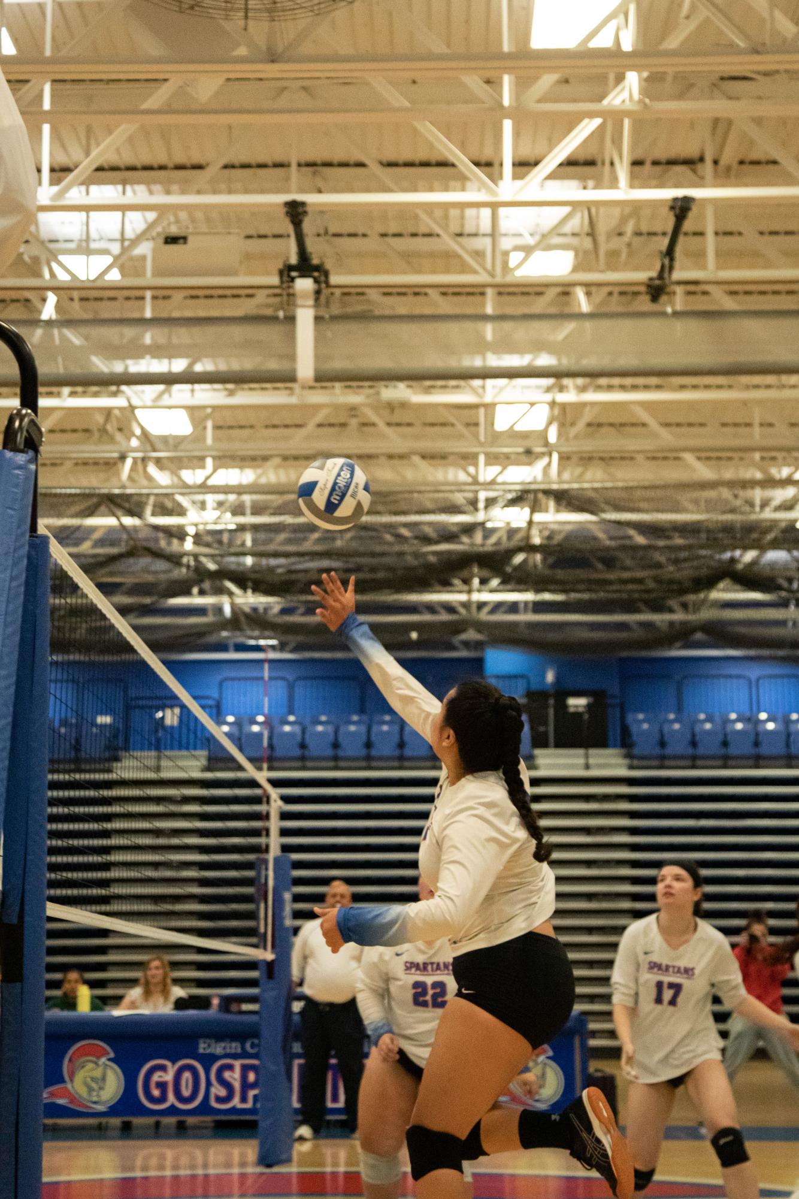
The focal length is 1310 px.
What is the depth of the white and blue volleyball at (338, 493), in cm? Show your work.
Edge pixels: (296, 493), (370, 493)
Real span ≈ 28.8 cm
Span in the image = 370 − 296 = 74 px
Depth = focal length × real span ÷ span in the image = 1310 × 28.8 ÷ 74 = 509.8 cm
